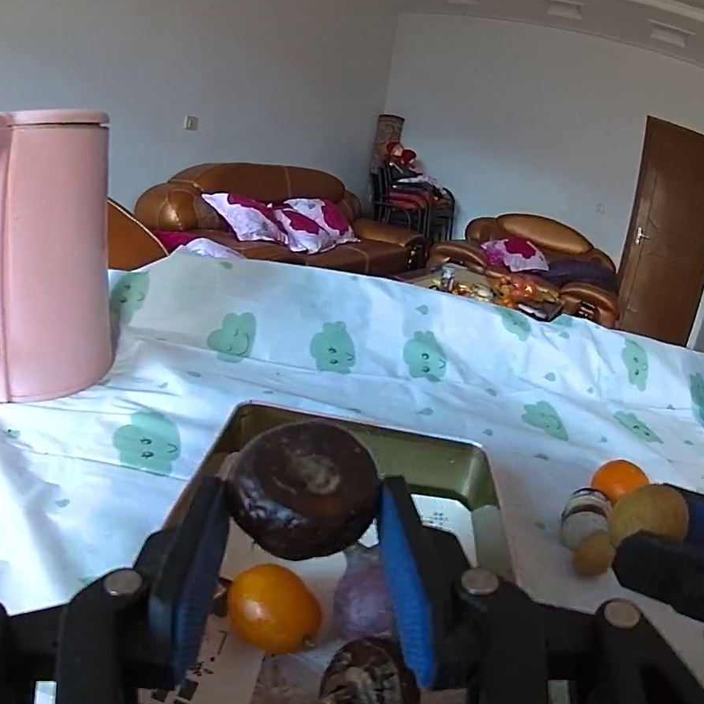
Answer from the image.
Suppose a person claims the orange at (273, 610) is farther from the lens than the dark brown round fruit at (304, 485). Is that person right or wrong?
=> right
If the two objects were actually the same size, which would look smaller in the image, the orange at (273, 610) or the dark brown round fruit at (304, 485)?
=> the orange
